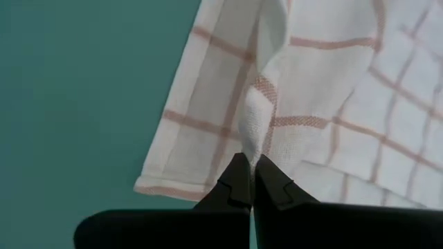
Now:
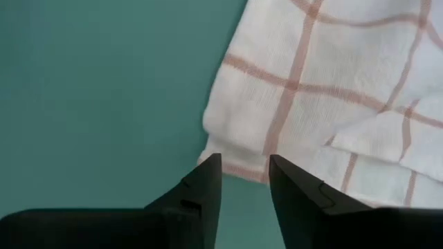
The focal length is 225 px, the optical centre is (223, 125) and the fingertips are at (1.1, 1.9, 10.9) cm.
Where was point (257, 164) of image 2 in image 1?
[198, 185]
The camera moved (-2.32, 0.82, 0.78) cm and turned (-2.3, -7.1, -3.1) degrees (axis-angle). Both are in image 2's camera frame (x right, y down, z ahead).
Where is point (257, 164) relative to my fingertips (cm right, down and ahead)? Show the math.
Same point in image 1: (198, 185)
Lens distortion: small
Corrected for the turn = (198, 185) rotated by (2.3, 7.1, 3.1) degrees = (223, 174)
Parallax in x = 223 - 257 = -34 px
Pixels from centre = 223 - 223 = 0 px
Depth = (focal length · move right - pixels from centre · move ahead) / parallax = (225 · (-2.32) - 0 · 0.78) / (-34) = (-522 - 0) / (-34) = -522 / (-34) = 15.4 cm
Right of the camera = (x - centre x) · depth / focal length = (257 - 223) · 15.4 / 225 = 2.3 cm
Down from the camera = (y - centre y) · depth / focal length = (164 - 125) · 15.4 / 225 = 2.7 cm
From the fingertips = (right, down, depth) - fingertips = (2.3, 2.7, 15.4) - (1.1, 1.9, 10.9) = (1.2, 0.8, 4.5) cm
Would the fingertips close on that exact spot? no
